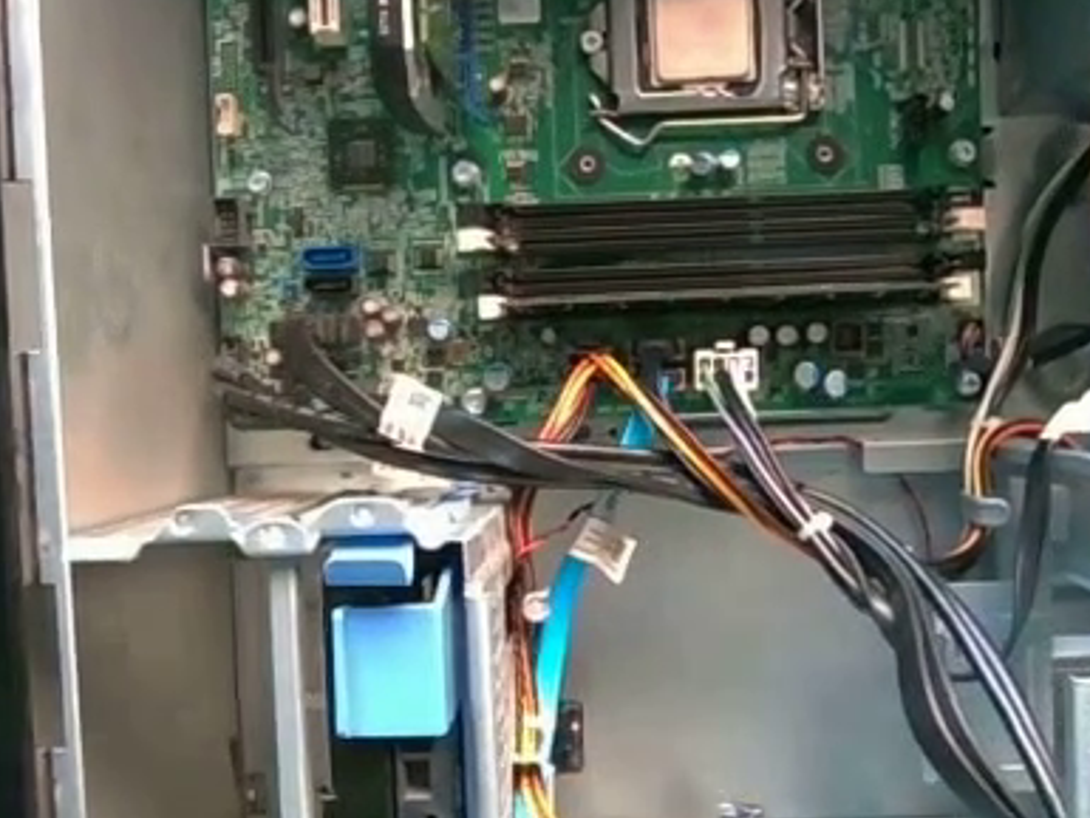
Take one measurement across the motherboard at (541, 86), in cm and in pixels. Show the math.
Real size: about 24.3 cm
Edges: (213, 86), (978, 86)
Size in pixels = 978 - 213 = 765 px
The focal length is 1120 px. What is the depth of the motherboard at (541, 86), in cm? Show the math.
Depth = focal length * real size / size in pixels = 1120 * 24.3 / 765 = 35.6 cm
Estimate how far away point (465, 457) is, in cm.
29.6
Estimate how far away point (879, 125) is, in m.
0.353
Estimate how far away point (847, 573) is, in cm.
30.0
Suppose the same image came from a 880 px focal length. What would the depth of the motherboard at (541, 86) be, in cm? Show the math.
Depth = focal length * real size / size in pixels = 880 * 24.3 / 765 = 28.0 cm
